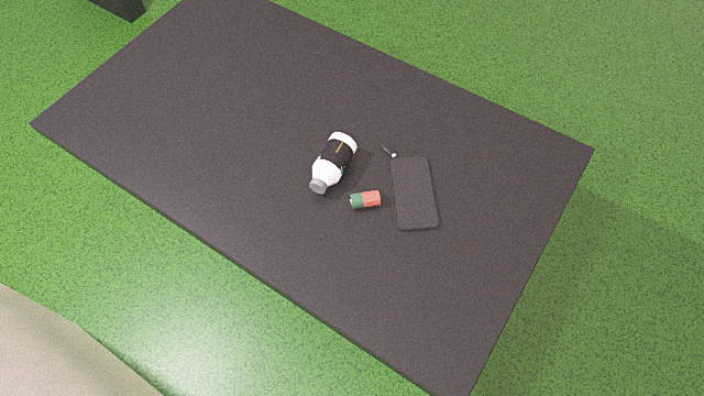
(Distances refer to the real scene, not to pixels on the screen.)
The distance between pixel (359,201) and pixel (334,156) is 9.0 cm.
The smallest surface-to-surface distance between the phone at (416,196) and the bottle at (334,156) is 6.5 cm.
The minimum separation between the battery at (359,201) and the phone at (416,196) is 2.6 cm.
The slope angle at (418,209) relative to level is 0°.
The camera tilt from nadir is 30°.
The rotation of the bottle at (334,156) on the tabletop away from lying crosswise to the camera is 65°.
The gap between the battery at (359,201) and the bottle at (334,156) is 3.3 cm.
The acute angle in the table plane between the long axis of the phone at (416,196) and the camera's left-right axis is 86°.
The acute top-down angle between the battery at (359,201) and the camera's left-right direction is 9°.
